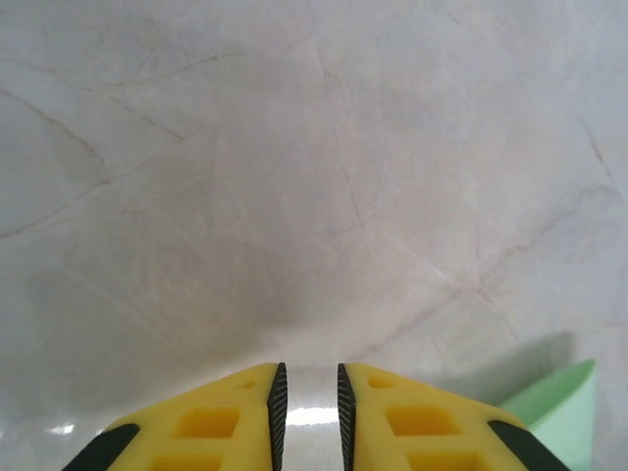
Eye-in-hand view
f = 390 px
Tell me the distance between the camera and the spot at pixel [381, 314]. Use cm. Approx. 11.6 cm
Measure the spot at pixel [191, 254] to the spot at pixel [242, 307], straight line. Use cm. Approx. 1.9 cm
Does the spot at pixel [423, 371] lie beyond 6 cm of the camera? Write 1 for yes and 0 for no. 1
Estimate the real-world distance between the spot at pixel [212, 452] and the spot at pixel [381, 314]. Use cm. Approx. 7.0 cm
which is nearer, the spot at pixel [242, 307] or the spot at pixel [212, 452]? The spot at pixel [212, 452]
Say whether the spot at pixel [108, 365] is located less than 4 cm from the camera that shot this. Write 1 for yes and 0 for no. 0
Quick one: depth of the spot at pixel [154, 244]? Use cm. Approx. 8.8 cm
